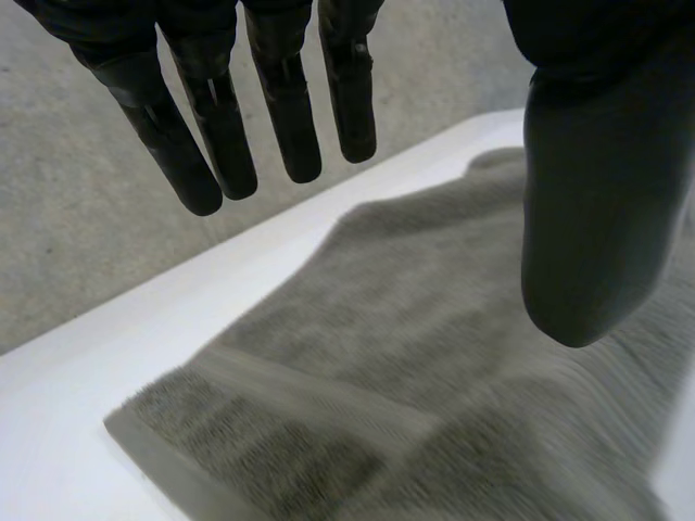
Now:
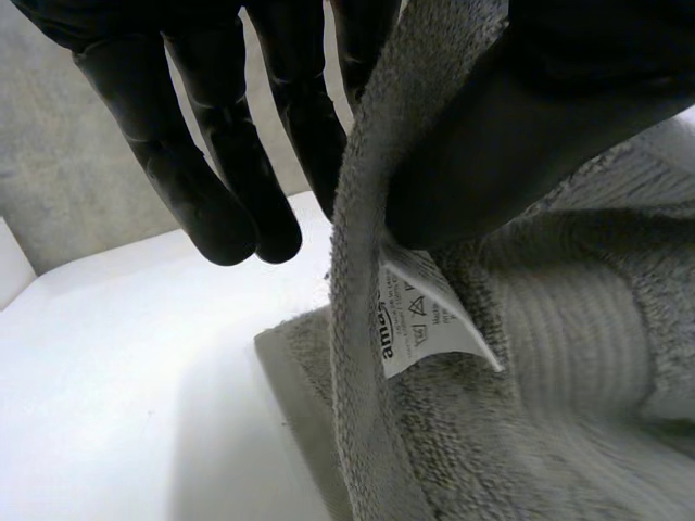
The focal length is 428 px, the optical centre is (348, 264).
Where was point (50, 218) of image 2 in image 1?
out of view
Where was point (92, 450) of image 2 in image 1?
out of view
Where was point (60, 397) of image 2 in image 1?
out of view
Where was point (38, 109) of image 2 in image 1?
out of view
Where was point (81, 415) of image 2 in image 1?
out of view
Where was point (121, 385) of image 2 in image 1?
out of view
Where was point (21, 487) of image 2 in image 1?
out of view
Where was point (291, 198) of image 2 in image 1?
[108, 303]
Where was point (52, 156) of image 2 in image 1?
out of view
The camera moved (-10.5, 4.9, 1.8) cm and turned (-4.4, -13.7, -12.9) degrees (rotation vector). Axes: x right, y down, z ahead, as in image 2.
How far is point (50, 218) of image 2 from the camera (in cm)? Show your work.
Match in image 1: out of view, so can't triangulate
Estimated depth ≈ 59.9 cm
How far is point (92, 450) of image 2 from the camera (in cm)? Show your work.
Match in image 1: out of view, so can't triangulate
Estimated depth ≈ 23.0 cm
